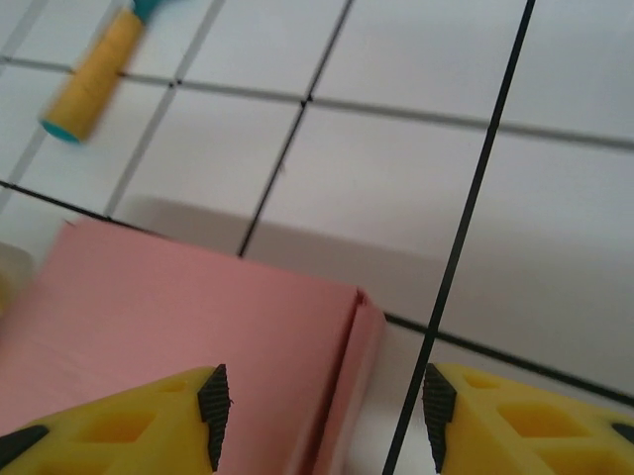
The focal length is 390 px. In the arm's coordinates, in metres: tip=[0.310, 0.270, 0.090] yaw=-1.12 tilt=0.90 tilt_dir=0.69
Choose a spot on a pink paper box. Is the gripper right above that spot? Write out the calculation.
Pink paper box: at (300, 333)
Spot straight below the gripper: (355, 390)
Gap right in the picture ≈ -0.016 m
Gap up in the picture ≈ 0.018 m
Picture right, in the arm's axes = (cos(yaw), sin(yaw)) = (cos(-1.12), sin(-1.12)) = (0.436, -0.900)
Picture up, in the arm's axes = (-sin(yaw), cos(yaw)) = (0.900, 0.436)
Move = gap right · picture right + gap up · picture up = -0.016 · (0.436, -0.900) + 0.018 · (0.900, 0.436) = (0.009, 0.022) m
New position = tip + move = (0.310, 0.270) + (0.009, 0.022) = (0.319, 0.292) m
Distance to move = √(0.009² + 0.022²) = 0.024 m
Lined up (within 0.02 m)? 0.024 ≥ 0.02, so no
